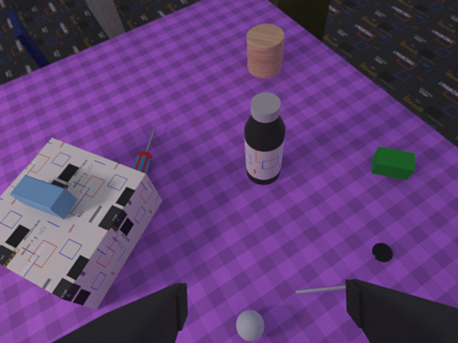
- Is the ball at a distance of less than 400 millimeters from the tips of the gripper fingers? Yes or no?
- Yes.
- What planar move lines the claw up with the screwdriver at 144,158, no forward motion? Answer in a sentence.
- The offset is 146 millimeters to the left and 77 millimeters up.
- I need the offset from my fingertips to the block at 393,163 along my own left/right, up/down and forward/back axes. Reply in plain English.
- 179 millimeters to the right, 70 millimeters up and 244 millimeters forward to reach the block at 393,163.
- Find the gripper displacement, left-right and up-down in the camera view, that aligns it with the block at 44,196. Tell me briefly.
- Roughly 213 millimeters to the left and 35 millimeters up.
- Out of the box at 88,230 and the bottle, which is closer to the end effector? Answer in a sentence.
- That would be the bottle.
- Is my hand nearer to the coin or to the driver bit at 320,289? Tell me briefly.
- Looks like the driver bit.
